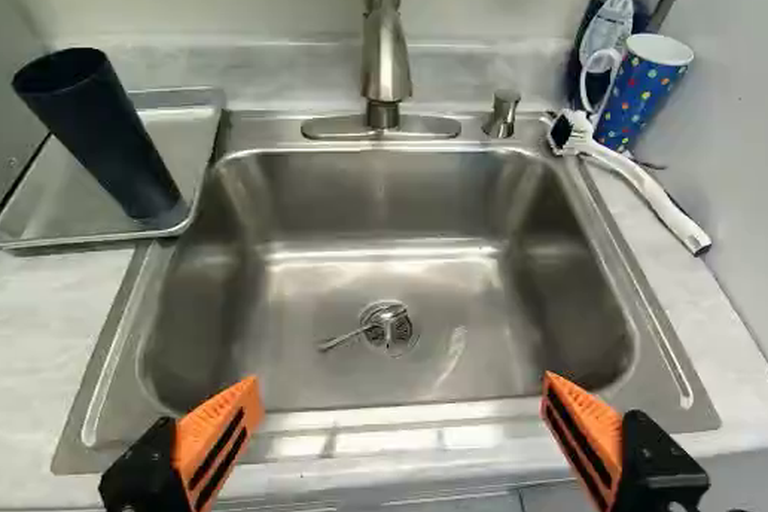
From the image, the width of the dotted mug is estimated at 126 millimeters.
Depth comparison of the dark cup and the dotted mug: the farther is the dotted mug.
